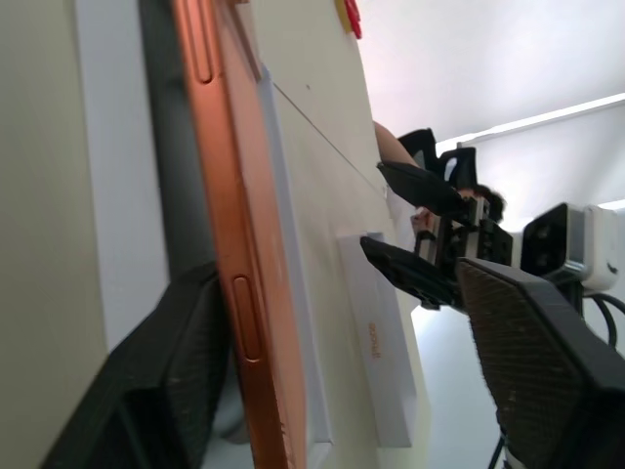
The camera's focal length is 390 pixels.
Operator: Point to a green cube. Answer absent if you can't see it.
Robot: absent
Operator: What's the distance between the white box at x=118, y=157 and point x=189, y=318? Answer in metres. Leave out the unit. Answer absent if you can't see it.
Robot: 0.065
Operator: Let me know the depth of point x=476, y=237. Answer in metres. Leave out the unit.
Robot: 0.254
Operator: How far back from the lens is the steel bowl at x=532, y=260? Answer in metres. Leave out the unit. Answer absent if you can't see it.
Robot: absent
Operator: Identify the one closer to the camera: point x=93, y=234 or point x=382, y=299.
Robot: point x=93, y=234
